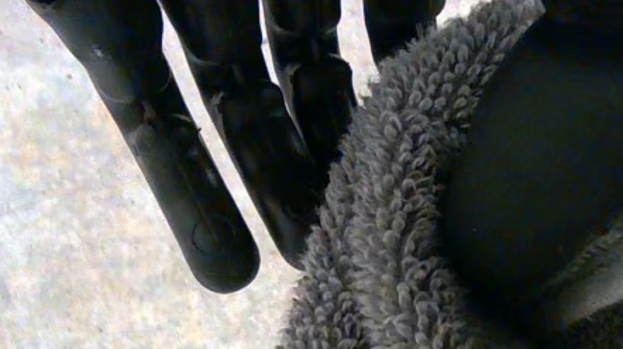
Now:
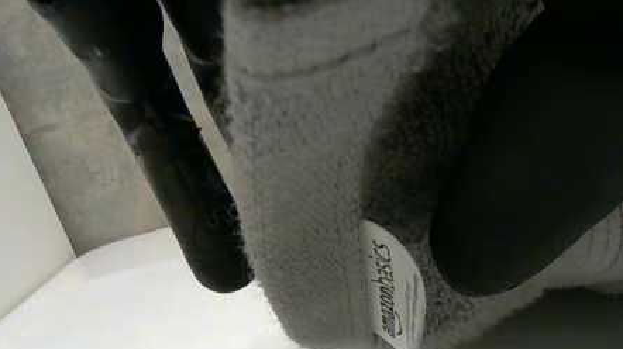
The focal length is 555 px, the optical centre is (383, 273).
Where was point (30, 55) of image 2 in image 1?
out of view
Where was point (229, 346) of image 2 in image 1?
out of view
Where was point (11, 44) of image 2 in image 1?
out of view
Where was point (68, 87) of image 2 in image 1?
out of view
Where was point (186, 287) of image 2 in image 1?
out of view
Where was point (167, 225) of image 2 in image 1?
out of view
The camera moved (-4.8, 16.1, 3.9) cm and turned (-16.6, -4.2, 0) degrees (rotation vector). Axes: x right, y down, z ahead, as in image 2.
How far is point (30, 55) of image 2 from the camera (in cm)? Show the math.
Match in image 1: out of view, so can't triangulate
Depth ≈ 56.2 cm
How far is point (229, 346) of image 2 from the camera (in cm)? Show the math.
Match in image 1: out of view, so can't triangulate
Depth ≈ 29.8 cm
